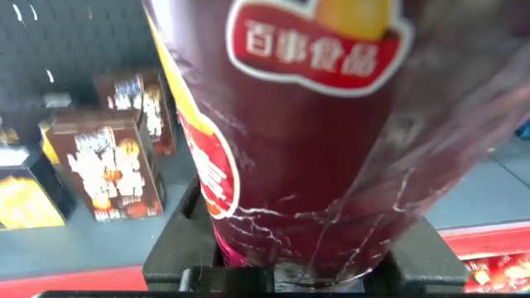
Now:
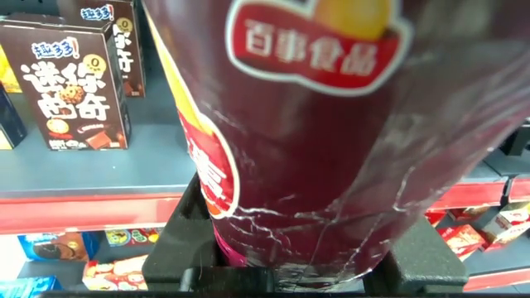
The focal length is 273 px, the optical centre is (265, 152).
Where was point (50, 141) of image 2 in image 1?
[96, 215]
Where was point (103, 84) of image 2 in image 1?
[138, 166]
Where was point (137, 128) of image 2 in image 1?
[171, 190]
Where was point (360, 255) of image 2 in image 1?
on the gripper
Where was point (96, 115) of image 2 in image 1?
[134, 192]
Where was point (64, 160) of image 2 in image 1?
[109, 231]
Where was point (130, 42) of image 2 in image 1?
[160, 110]
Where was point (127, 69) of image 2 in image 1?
[159, 133]
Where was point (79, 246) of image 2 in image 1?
hidden
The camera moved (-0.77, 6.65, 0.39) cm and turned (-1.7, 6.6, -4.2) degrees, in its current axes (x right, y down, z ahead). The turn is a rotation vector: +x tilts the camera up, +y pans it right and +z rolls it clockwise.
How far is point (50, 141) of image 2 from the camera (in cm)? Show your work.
Match in image 1: (96, 215)
Lens distortion: small
Without the rotation = (96, 215) rotated by (1.7, -6.6, 4.2) degrees = (46, 197)
Shift in y = 197 - 141 = 56 px
Pixels from centre = 197 - 152 = 45 px
Depth = (focal length × move down - pixels from centre × move ahead) / shift = (273 × 6.65 - 45 × 0.39) / 56 = (1815.45 - 17.55) / 56 = 1797.9 / 56 = 32.1 cm
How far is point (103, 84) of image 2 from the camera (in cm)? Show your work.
Match in image 1: (138, 166)
Lens distortion: small
Without the rotation = (138, 166) rotated by (1.7, -6.6, 4.2) degrees = (97, 147)
Shift in y = 147 - 84 = 63 px
Pixels from centre = 147 - 152 = -5 px
Depth = (focal length × move down - pixels from centre × move ahead) / shift = (273 × 6.65 - (-5) × 0.39) / 63 = (1815.45 - (-1.95)) / 63 = 1817.4 / 63 = 28.8 cm
